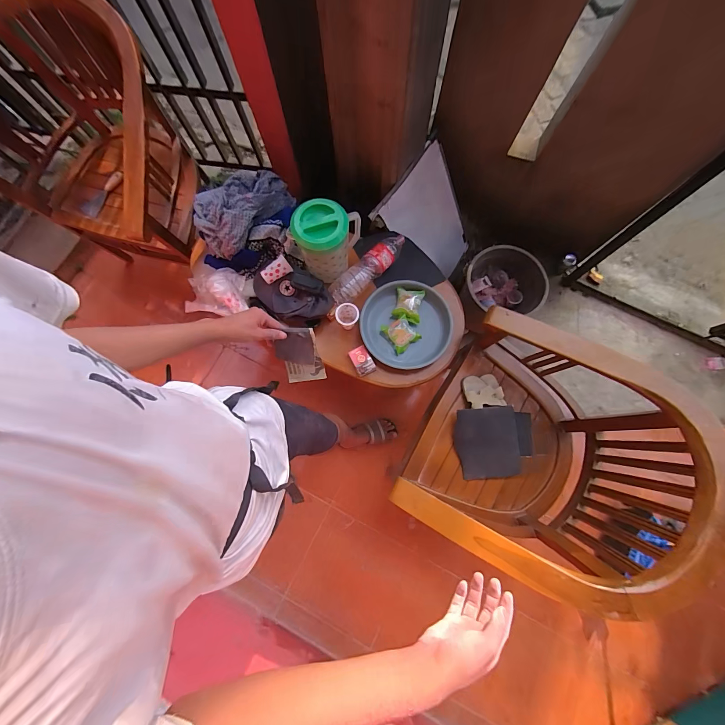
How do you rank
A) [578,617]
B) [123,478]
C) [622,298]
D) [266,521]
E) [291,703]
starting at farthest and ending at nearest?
[622,298]
[578,617]
[266,521]
[291,703]
[123,478]

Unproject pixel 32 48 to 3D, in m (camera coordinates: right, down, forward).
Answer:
(-1.182, -1.124, 1.148)

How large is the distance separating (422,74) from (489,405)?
1.180 metres

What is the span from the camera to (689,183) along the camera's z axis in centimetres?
107.6

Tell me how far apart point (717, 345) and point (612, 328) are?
47.7cm

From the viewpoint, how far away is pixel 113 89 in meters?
1.190

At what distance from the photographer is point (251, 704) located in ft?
1.102

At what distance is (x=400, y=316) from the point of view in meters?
1.065

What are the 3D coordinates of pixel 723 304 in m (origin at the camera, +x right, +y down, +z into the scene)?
(1.983, -0.317, 1.764)

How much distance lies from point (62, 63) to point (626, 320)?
8.768 ft

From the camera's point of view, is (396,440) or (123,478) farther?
(396,440)

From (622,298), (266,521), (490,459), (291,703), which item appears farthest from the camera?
(622,298)

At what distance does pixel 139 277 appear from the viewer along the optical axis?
1781mm

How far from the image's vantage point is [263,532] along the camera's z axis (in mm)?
551

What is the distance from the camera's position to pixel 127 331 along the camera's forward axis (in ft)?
1.617

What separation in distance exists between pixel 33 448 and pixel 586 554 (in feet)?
3.302

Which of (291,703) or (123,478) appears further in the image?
(291,703)

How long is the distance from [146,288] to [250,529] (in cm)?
181.7

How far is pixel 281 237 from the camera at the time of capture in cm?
105.7

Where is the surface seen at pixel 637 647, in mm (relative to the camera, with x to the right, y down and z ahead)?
(1251, 1295, 1457)

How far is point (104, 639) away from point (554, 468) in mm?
1193

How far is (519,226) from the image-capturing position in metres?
1.713

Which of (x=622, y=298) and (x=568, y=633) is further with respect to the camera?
(x=622, y=298)
